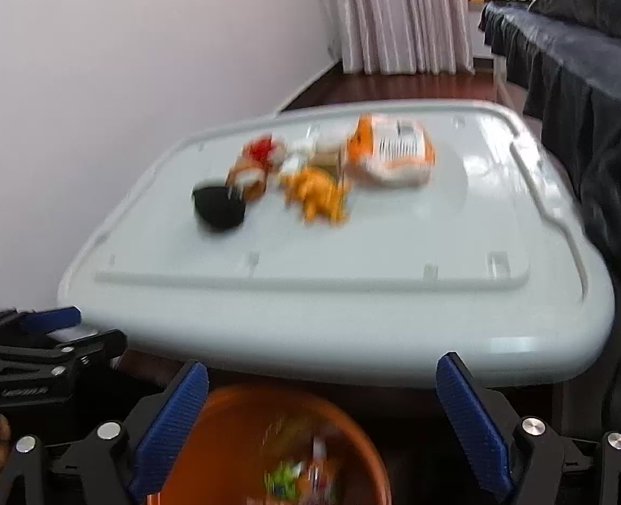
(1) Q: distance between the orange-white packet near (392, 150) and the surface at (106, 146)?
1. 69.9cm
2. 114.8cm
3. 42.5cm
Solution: 1. 69.9cm
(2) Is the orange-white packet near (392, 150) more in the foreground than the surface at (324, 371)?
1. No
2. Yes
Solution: 1. No
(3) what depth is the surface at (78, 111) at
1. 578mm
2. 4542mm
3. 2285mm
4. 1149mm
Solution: 1. 578mm
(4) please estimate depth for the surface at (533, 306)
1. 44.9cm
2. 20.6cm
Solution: 2. 20.6cm
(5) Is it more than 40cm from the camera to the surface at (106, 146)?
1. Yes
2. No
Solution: 1. Yes
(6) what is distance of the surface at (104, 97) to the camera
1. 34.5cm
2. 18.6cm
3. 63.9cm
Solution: 3. 63.9cm
